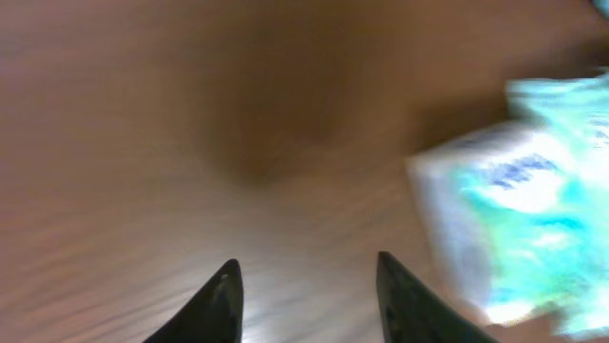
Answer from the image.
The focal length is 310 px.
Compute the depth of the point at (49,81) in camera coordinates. 0.128 m.
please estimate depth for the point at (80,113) 0.131 m.
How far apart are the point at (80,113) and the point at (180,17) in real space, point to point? 0.059 m.
